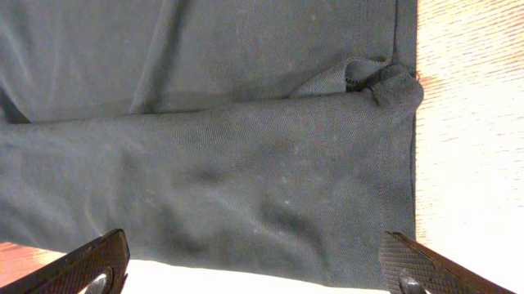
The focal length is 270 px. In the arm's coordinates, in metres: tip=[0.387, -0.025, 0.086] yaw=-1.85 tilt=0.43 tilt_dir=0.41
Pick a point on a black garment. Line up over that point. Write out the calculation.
Black garment: pixel (259, 187)
Spot straight below the gripper: (298, 182)
Gap right in the image ≈ -0.030 m
Gap up in the image ≈ -0.005 m
Image right, in the arm's axes = (cos(yaw), sin(yaw)) = (cos(-1.85), sin(-1.85)) = (-0.276, -0.961)
Image up, in the arm's axes = (-sin(yaw), cos(yaw)) = (0.961, -0.276)
Move = gap right · image right + gap up · image up = -0.030 · (-0.276, -0.961) + (-0.005) · (0.961, -0.276) = (0.003, 0.030) m
New position = tip + move = (0.387, -0.025) + (0.003, 0.030) = (0.390, 0.005) m
Distance to move = √(0.003² + 0.030²) = 0.030 m
Lined up before the move (within 0.02 m)? 0.030 ≥ 0.02, so no
